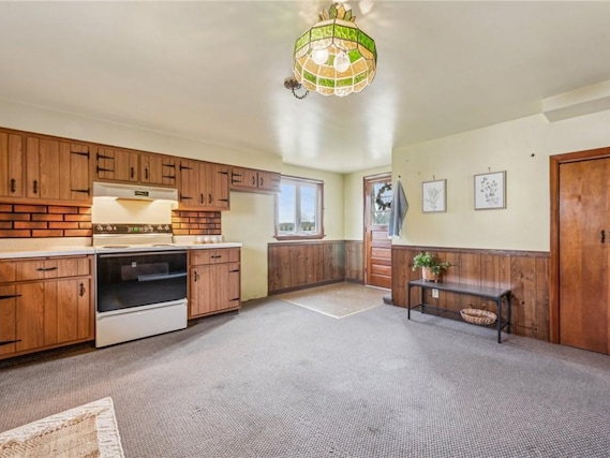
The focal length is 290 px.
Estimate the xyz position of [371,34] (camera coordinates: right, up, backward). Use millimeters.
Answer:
(417, 1209, -1818)

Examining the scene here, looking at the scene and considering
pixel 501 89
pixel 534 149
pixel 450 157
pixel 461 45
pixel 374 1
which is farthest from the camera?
pixel 450 157

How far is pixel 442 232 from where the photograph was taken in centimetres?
385

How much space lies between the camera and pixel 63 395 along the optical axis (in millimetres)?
2160

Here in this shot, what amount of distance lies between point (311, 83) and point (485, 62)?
54.2 inches

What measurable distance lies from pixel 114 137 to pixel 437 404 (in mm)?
3986

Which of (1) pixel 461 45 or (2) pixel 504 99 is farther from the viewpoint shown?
(2) pixel 504 99

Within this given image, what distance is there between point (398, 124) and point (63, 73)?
3.11 m

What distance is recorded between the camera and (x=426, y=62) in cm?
210

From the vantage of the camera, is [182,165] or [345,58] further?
[182,165]

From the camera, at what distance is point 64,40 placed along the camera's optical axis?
1944 millimetres

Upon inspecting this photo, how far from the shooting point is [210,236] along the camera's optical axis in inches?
169

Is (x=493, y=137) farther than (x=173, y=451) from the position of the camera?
Yes

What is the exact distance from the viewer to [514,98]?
2634mm

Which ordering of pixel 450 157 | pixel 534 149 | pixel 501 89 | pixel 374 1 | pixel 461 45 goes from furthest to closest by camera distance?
pixel 450 157 > pixel 534 149 > pixel 501 89 > pixel 461 45 > pixel 374 1

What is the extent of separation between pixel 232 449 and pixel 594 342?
3.31 metres

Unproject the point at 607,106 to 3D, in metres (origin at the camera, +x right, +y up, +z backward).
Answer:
(2.70, 1.09, -2.52)

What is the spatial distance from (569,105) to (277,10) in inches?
105

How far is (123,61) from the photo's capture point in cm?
218

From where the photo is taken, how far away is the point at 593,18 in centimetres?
164

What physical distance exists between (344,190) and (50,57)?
512cm

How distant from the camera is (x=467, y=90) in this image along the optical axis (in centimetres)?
251

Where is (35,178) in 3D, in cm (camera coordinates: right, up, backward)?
(-255, 48, -290)
